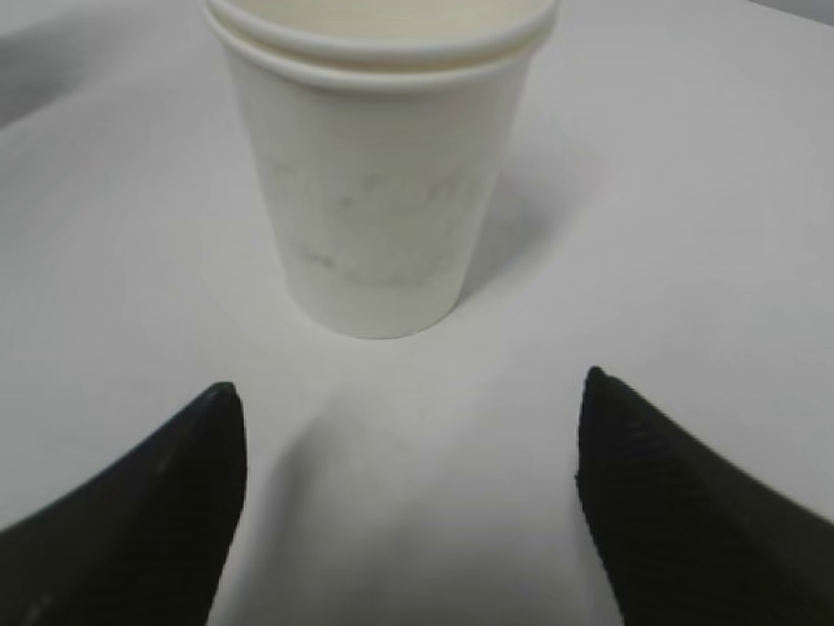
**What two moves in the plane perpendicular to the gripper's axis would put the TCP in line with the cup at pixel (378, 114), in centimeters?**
Move 0.6 centimeters to the left and 5.4 centimeters up.

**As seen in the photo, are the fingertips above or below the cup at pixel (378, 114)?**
In the photo, the fingertips are below the cup at pixel (378, 114).

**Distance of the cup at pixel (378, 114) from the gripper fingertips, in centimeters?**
About 5.8 centimeters straight-line.

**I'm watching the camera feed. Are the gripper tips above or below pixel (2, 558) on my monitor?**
The gripper tips appear above pixel (2, 558) in the camera image.

